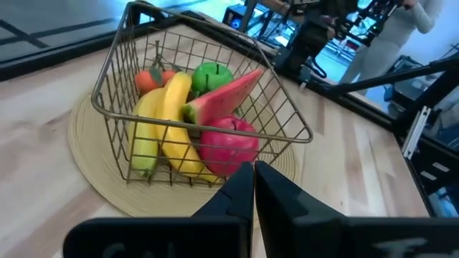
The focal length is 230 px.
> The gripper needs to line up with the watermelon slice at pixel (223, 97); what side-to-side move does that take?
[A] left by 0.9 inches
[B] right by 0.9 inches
[A] left by 0.9 inches
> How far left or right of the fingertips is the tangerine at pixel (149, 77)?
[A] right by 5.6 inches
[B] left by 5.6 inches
[B] left by 5.6 inches
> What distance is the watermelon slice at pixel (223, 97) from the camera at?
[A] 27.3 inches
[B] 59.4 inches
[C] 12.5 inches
[C] 12.5 inches
